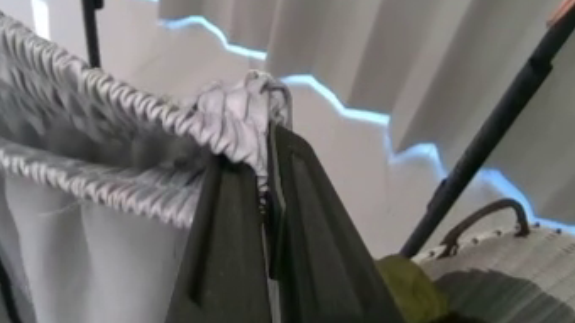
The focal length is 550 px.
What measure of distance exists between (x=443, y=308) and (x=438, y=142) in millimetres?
813

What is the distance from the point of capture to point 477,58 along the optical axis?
1296mm

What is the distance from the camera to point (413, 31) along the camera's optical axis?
4.478 feet

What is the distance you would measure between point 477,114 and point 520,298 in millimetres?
508

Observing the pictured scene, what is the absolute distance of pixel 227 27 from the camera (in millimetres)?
1663

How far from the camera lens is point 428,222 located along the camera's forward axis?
0.856m

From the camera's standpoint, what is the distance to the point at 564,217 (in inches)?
56.35

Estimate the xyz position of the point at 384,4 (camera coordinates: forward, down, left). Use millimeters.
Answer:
(1339, -373, -224)

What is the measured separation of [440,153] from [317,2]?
51.4 cm

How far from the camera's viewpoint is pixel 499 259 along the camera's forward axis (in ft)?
3.046

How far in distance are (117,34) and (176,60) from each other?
0.706 feet

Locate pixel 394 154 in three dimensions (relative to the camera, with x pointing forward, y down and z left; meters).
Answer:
(1.534, -0.018, -0.281)

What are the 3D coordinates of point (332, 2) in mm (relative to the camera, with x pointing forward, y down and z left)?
(1441, -411, -109)

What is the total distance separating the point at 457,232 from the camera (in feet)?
2.622

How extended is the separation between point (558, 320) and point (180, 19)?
129.8 cm

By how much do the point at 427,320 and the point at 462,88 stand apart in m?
0.766

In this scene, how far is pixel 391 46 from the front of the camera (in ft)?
4.657

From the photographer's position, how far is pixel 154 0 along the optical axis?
177.4 centimetres
